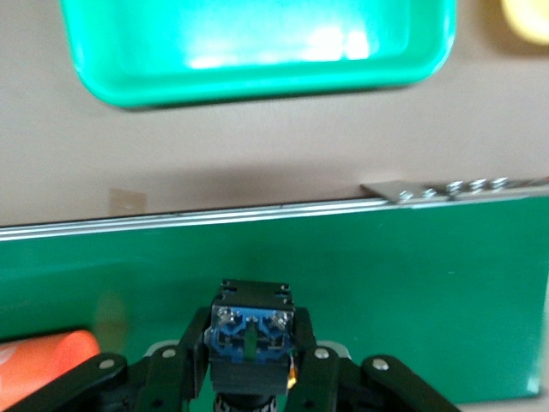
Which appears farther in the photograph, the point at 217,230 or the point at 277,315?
the point at 217,230

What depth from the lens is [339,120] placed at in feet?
0.836

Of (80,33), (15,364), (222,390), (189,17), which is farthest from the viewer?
(189,17)

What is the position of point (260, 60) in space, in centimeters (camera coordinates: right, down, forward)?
(-1.2, -10.7, 24.1)

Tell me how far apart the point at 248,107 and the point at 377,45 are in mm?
105

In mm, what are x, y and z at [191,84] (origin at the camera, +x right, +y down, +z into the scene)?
(-57, -83, 224)

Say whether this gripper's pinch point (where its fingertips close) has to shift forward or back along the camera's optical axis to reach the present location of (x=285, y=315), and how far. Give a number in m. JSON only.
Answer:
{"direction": "back", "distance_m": 0.031}

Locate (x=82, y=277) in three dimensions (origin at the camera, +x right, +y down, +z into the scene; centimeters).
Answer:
(-11.9, 4.3, 20.2)

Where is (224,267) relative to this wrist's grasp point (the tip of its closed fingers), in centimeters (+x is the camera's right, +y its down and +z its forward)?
(-2.1, -2.3, 4.1)

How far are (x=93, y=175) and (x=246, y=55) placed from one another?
149 millimetres

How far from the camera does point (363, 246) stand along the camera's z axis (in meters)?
0.205

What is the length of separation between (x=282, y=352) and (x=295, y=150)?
0.164m

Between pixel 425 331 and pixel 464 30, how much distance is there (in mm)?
218

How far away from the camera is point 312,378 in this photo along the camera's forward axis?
0.100 meters

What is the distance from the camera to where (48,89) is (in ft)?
0.792

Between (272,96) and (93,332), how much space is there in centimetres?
20.3

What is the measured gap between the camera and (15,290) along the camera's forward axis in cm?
20.3

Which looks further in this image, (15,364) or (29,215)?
(29,215)

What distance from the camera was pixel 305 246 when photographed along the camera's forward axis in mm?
203

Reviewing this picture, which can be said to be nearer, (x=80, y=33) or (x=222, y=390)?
(x=222, y=390)

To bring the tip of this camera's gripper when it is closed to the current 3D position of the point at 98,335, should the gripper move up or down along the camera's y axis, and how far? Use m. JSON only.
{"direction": "down", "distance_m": 0.023}

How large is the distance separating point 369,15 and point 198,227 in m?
0.191

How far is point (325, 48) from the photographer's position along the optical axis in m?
0.241

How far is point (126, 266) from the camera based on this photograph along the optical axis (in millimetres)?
202

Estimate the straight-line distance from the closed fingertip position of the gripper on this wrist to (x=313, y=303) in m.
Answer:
0.060

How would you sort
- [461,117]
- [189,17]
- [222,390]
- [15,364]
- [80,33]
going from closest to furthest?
[222,390] < [15,364] < [80,33] < [189,17] < [461,117]

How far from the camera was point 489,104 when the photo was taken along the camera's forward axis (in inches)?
10.05
